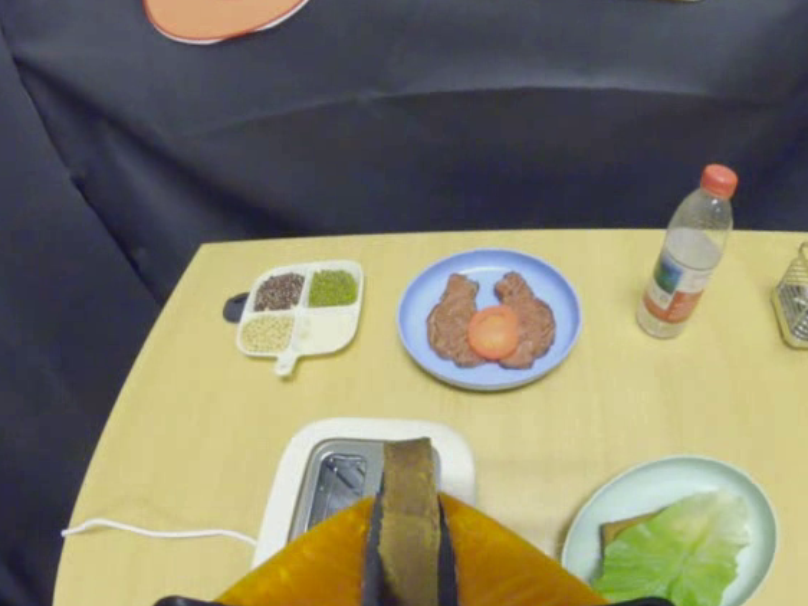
Q: Quick check: width of the blue plate at (480, 264), in cm?
A: 20.8cm
Q: the depth at the blue plate at (480, 264), in cm?
A: The blue plate at (480, 264) sits about 58.3cm away.
